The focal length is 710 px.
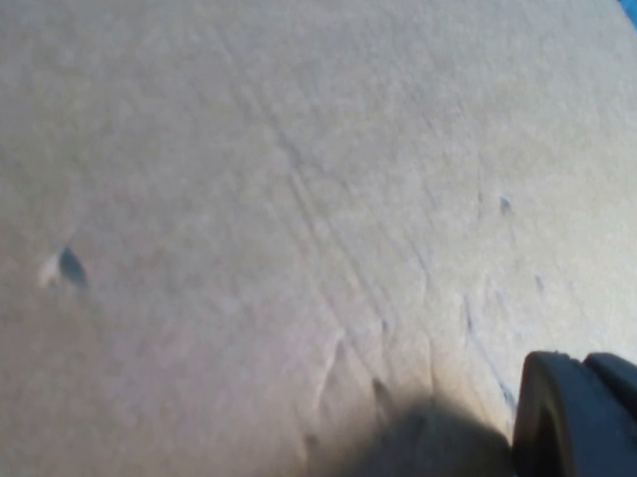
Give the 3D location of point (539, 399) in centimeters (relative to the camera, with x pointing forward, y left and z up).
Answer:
(10.5, -3.2, -2.4)

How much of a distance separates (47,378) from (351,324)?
43 mm

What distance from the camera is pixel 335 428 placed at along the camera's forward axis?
0.089m

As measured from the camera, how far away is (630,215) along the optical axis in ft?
0.575

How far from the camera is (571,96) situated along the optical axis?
0.182m

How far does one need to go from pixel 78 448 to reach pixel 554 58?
0.521 feet

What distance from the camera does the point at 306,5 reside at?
0.405ft

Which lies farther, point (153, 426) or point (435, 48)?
point (435, 48)

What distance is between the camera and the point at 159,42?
9.7 centimetres

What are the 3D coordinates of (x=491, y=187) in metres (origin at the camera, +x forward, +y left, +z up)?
(0.138, -0.033, 0.010)

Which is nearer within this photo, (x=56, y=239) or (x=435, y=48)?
(x=56, y=239)

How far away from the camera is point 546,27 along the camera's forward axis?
0.626 feet

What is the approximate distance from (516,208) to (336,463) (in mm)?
74

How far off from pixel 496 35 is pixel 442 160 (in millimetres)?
53

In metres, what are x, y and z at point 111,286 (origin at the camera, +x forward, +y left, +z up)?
(0.077, 0.023, -0.005)

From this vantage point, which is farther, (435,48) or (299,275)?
(435,48)

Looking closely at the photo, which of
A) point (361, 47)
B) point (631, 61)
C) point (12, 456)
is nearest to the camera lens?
point (12, 456)

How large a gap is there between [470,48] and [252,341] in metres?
0.098

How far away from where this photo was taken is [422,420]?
9.9 cm

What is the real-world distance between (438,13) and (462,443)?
9.3 centimetres

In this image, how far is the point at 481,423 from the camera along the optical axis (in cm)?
10.7

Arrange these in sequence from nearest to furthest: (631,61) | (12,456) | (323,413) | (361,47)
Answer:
(12,456) < (323,413) < (361,47) < (631,61)

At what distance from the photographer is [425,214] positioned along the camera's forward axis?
12.0 cm
